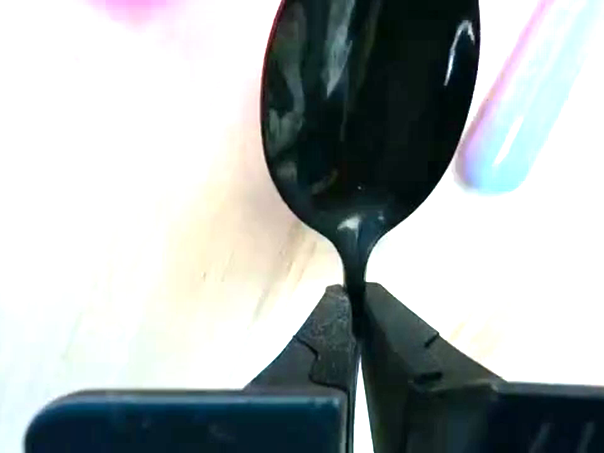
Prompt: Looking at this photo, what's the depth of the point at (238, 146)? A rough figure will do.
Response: 0.11 m

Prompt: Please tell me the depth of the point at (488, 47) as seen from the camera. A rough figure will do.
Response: 0.10 m

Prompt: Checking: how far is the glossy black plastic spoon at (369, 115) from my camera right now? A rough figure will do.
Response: 0.09 m

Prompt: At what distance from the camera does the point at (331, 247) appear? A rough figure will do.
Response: 0.12 m

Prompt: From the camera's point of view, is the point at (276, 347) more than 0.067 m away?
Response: yes

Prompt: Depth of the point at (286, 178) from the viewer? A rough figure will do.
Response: 0.10 m

